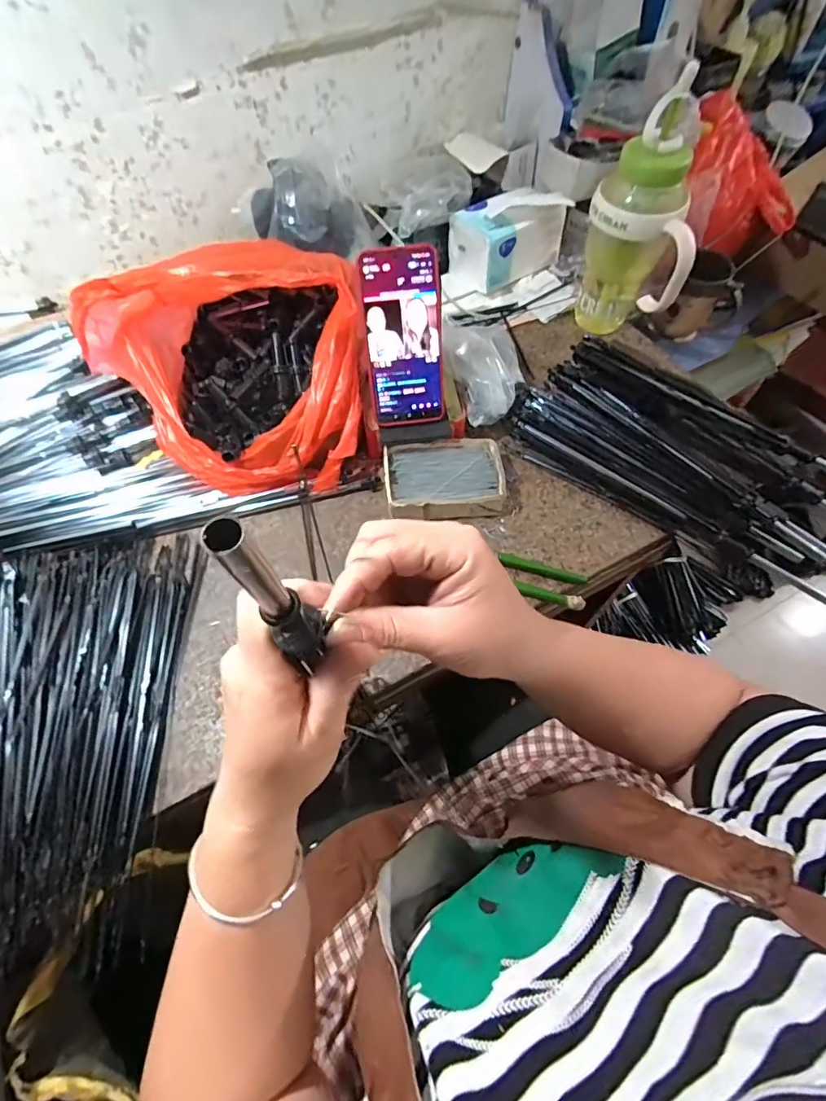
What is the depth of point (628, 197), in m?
0.519
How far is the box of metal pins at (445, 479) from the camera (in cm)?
53.4
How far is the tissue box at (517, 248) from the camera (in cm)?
67.7
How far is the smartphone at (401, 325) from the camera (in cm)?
47.9
